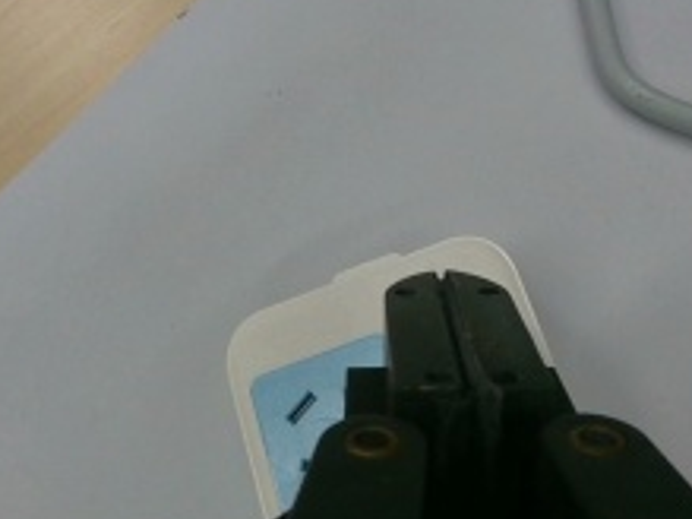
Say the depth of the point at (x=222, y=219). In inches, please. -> 8.1 in.
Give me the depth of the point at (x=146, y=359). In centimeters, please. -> 20.2 cm.
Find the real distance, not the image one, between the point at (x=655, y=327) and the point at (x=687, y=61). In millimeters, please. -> 74 mm.
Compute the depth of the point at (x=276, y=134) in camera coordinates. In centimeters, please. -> 20.9 cm.
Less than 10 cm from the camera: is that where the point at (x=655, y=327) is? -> No.
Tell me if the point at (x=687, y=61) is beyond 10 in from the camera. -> No.
